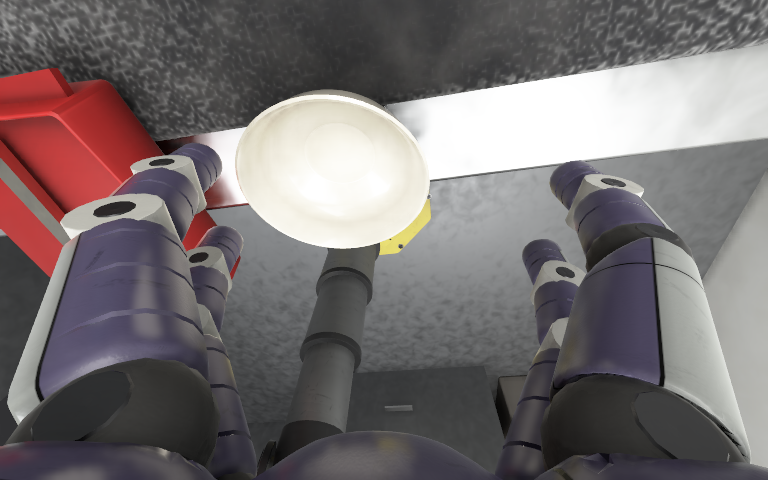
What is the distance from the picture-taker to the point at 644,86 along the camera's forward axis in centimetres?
24.0

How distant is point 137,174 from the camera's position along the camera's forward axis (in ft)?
0.429

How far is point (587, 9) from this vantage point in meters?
0.198

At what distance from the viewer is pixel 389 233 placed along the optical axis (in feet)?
0.908

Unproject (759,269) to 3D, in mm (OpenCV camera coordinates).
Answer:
(1558, 122, 1203)

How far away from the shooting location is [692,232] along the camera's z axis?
4.290ft

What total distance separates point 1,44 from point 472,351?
78.71 inches

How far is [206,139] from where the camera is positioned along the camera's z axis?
27.6 cm

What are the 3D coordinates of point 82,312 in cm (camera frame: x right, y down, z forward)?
(-6.4, 1.5, 6.2)

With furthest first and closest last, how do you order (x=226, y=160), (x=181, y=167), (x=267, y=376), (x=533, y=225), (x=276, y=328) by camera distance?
(x=267, y=376) → (x=276, y=328) → (x=533, y=225) → (x=226, y=160) → (x=181, y=167)

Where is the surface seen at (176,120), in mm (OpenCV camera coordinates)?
(-176, -101, 246)

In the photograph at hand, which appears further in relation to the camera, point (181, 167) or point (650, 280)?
point (181, 167)

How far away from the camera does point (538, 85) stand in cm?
24.2

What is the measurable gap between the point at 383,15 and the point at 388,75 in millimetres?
37

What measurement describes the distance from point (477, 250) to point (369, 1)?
130.4 cm

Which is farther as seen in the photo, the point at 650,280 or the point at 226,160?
the point at 226,160

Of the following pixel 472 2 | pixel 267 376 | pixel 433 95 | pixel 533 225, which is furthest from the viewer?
pixel 267 376

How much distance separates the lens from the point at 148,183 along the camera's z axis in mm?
121

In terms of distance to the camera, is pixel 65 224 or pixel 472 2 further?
pixel 472 2

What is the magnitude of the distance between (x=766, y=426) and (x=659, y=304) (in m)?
2.107

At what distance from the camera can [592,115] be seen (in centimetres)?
25.4

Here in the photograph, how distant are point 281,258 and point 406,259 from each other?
0.630 metres

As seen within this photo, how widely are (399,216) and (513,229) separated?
1206 mm
